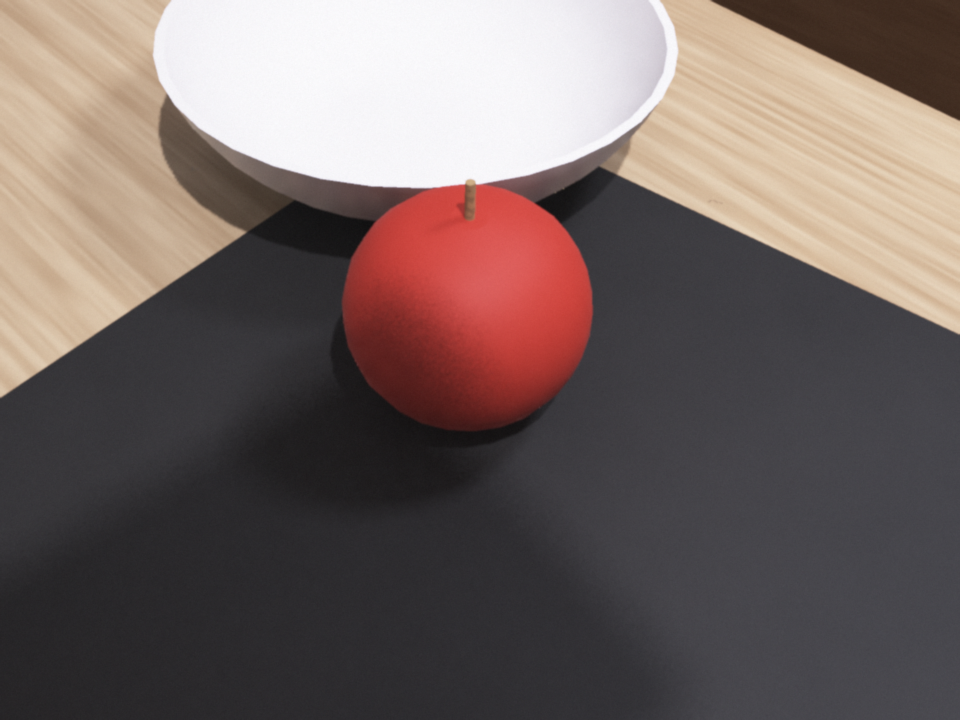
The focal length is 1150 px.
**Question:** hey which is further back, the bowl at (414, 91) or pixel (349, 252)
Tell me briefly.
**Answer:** The farther one is the bowl at (414, 91).

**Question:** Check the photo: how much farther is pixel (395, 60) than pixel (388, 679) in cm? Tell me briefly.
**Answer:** by 16.3 cm

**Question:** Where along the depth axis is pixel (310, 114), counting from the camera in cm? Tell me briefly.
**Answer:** Roughly 38.6 cm from the viewpoint.

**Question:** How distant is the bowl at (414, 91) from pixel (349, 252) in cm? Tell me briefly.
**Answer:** Approximately 8.3 cm.

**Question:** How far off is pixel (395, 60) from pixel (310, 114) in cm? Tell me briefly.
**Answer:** The distance is about 4.3 cm.

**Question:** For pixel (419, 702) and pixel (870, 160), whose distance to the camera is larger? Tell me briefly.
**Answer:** Farther: pixel (870, 160)

